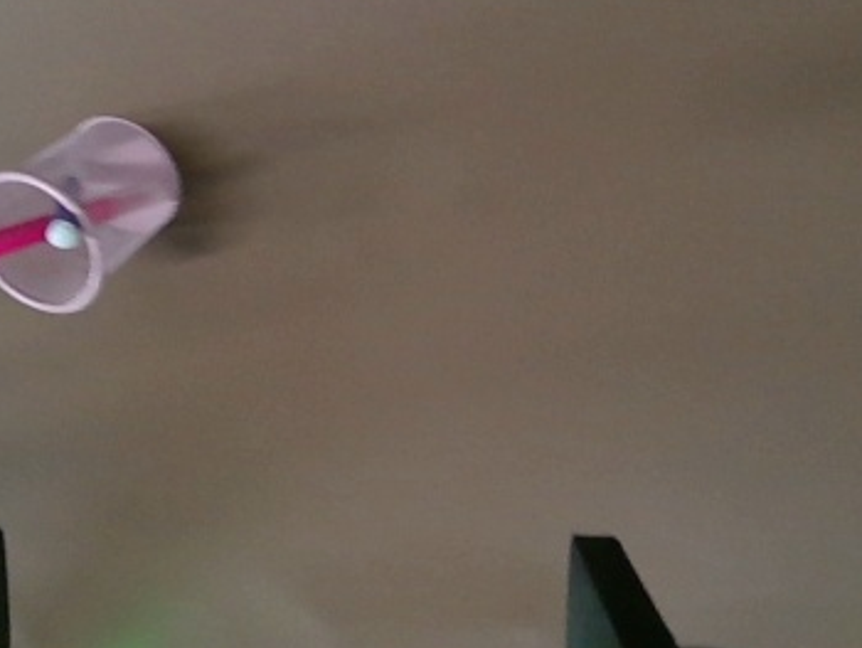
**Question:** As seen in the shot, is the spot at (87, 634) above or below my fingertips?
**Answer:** below

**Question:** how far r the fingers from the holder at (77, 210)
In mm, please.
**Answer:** 394 mm

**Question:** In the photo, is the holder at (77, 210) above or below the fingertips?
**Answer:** above

